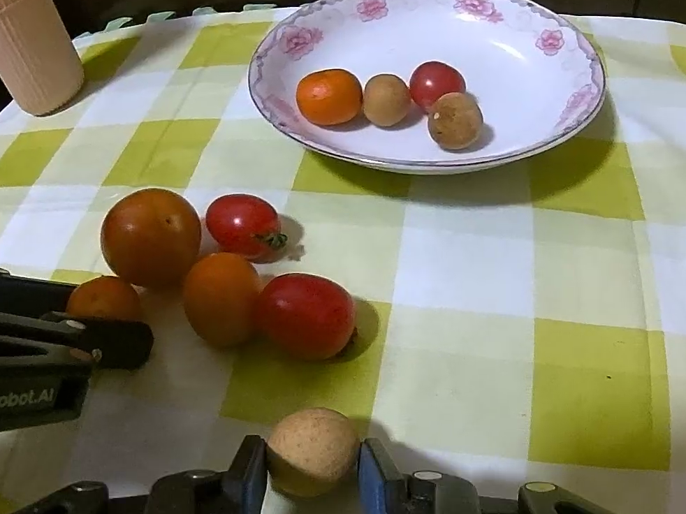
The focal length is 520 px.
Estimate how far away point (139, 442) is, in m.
0.190
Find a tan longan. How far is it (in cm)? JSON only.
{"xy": [311, 450], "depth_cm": 13.4}
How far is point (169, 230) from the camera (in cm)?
20.0
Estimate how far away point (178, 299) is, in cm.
22.1
